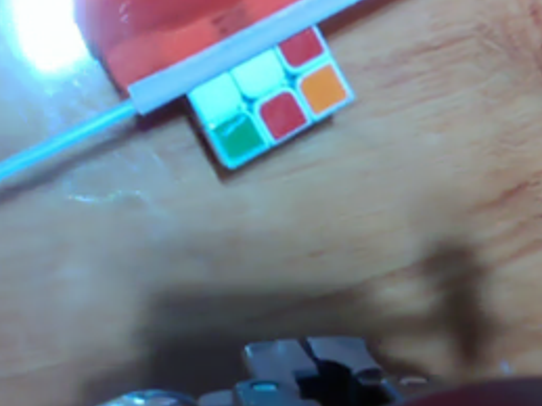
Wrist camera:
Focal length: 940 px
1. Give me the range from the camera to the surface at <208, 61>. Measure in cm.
34.7cm
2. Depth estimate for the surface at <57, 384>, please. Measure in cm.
40.5cm
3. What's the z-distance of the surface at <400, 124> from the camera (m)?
0.419m
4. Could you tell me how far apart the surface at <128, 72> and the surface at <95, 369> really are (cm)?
13.7cm
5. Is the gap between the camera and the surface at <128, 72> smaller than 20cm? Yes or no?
no
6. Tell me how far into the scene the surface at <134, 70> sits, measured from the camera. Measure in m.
0.345m
